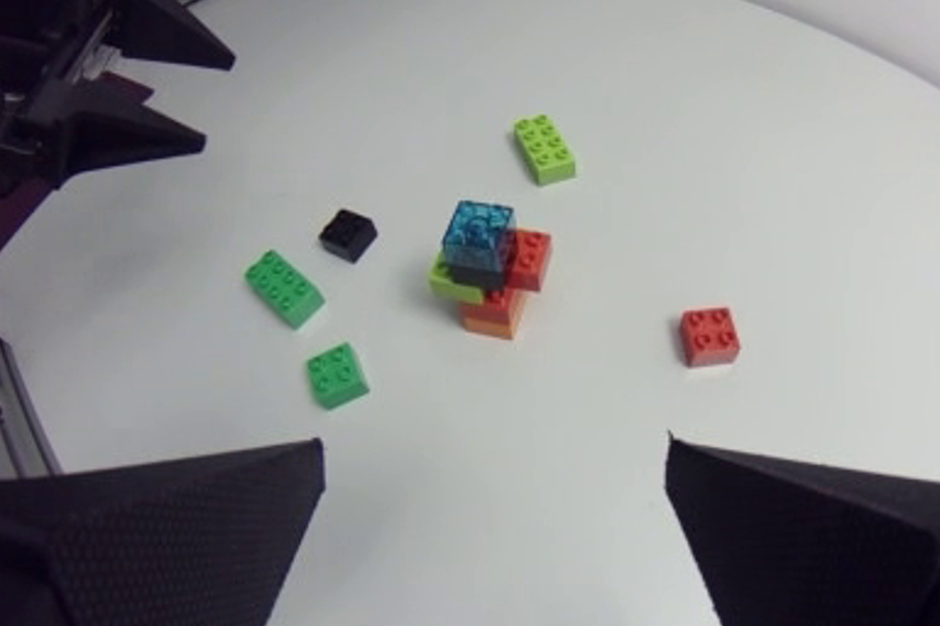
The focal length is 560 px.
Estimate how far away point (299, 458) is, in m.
0.101
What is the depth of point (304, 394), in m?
0.358
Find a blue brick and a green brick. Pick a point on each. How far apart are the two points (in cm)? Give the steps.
Blue brick: pixel (483, 221), depth ≈ 29.4 cm
Green brick: pixel (282, 287), depth ≈ 38.3 cm
Difference across the image ≈ 15.3 cm
Depth difference = 38.3 − 29.4 = 8.9 cm
Total distance = √(difference across the image² + depth difference²) = √(15.3² + 8.9²) = 17.7 cm
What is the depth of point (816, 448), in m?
0.301
